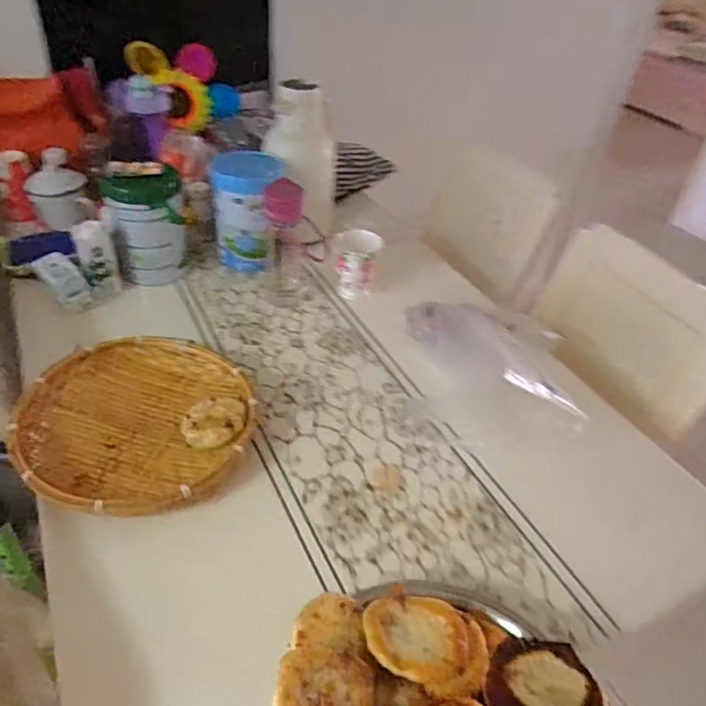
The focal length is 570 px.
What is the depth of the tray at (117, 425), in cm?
74.8
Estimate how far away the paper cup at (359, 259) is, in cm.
99.1
